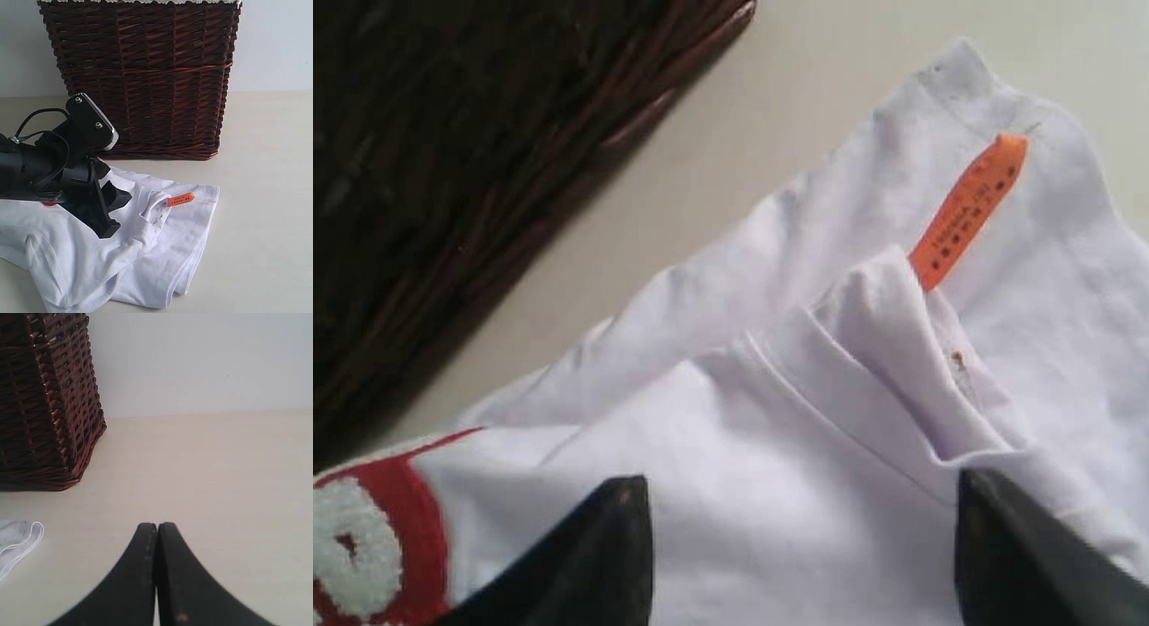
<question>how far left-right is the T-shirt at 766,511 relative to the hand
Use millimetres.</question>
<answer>9 mm to the left, more or less.</answer>
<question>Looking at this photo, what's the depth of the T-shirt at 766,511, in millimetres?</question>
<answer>Close to 201 mm.</answer>
